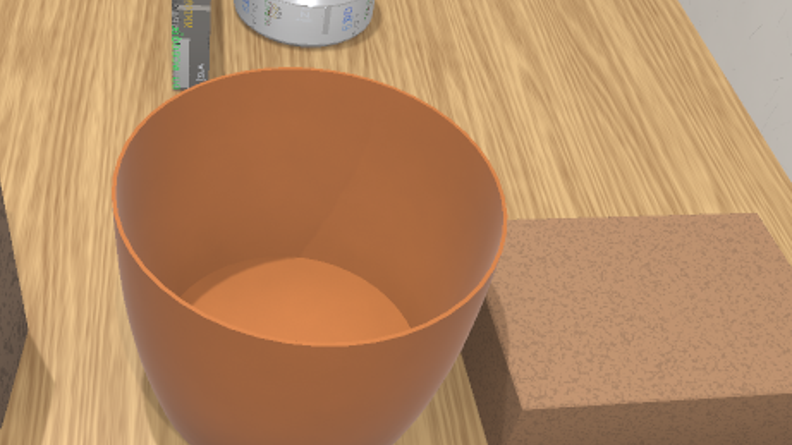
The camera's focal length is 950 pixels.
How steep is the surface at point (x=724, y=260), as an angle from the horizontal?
about 0 degrees
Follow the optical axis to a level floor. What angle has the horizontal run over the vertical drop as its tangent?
about 45 degrees
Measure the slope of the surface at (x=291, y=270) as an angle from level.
about 0 degrees
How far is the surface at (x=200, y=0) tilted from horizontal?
about 90 degrees
